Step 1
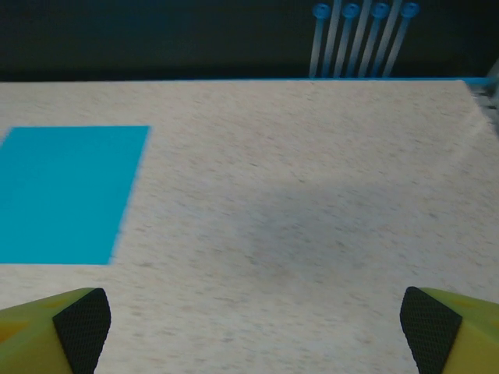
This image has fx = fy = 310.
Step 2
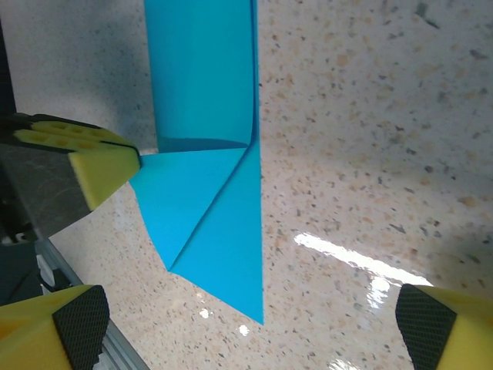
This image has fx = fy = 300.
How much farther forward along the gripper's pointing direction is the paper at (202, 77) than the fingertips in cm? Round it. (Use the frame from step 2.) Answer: Around 11 cm
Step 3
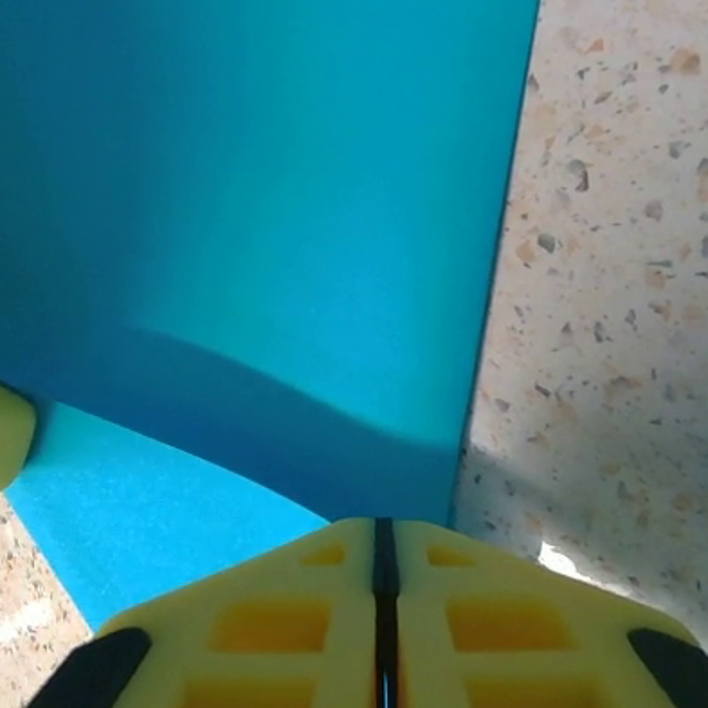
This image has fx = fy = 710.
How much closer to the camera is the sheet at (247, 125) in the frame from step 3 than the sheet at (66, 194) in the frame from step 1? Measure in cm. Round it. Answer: 21 cm
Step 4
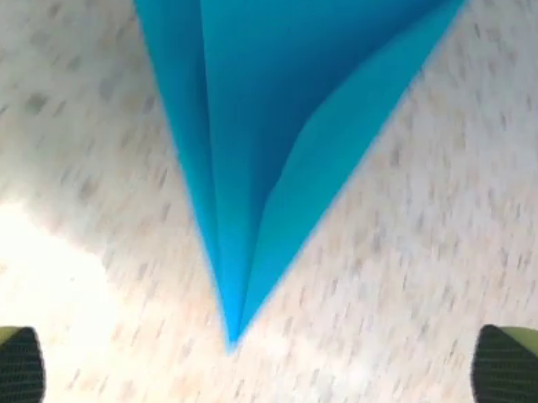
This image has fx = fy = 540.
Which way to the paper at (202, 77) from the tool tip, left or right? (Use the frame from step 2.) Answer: Left
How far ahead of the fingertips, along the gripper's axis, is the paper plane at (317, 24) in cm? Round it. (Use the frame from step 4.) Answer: Around 7 cm
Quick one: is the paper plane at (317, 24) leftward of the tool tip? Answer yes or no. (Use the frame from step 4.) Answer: No
